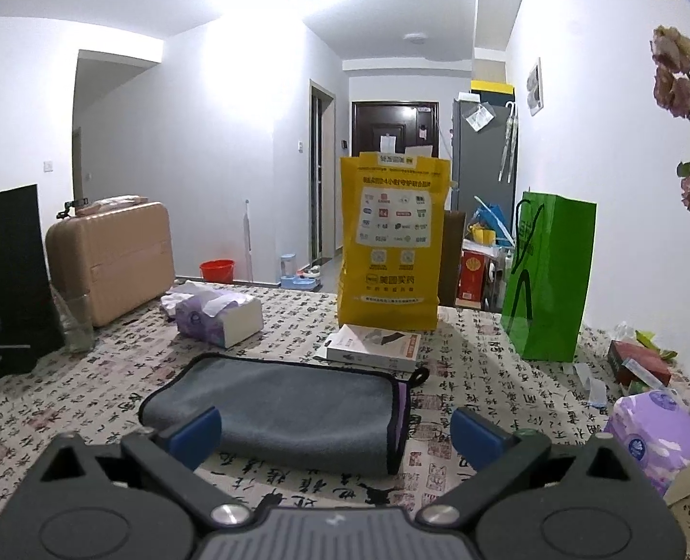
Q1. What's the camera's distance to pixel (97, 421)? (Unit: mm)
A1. 350 mm.

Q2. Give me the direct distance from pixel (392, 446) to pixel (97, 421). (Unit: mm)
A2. About 366 mm apart.

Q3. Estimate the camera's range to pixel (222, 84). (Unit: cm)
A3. Its depth is about 277.9 cm.

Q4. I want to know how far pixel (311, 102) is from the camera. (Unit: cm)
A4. Looks like 349.3 cm.

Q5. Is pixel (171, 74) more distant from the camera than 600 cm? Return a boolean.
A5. false

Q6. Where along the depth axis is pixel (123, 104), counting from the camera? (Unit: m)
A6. About 3.087 m from the camera.

